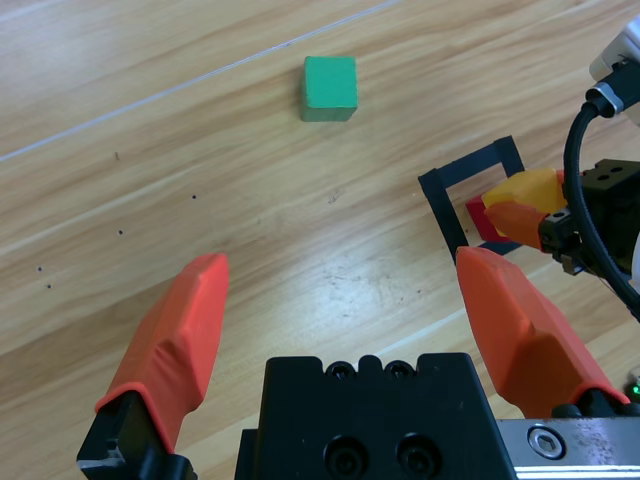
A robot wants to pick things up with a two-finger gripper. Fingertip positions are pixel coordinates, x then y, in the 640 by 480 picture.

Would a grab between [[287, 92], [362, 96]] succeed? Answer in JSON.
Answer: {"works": true}

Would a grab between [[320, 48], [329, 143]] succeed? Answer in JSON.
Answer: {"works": true}

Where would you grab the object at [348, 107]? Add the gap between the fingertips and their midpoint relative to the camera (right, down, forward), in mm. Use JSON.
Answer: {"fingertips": [[288, 96], [361, 95]], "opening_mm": 63, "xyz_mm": [5, -126, 336]}

